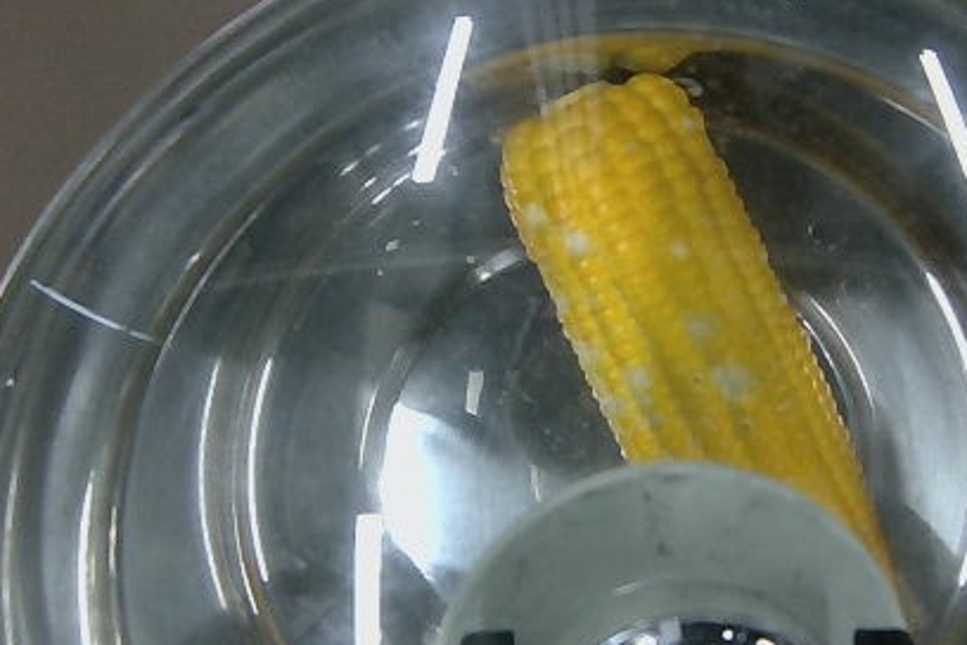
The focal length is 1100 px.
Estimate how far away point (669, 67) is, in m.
0.224
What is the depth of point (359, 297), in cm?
26.7
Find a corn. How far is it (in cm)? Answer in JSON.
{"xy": [636, 233], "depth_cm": 22.4}
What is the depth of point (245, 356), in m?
0.240
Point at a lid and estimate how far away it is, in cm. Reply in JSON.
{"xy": [273, 378], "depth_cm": 25.4}
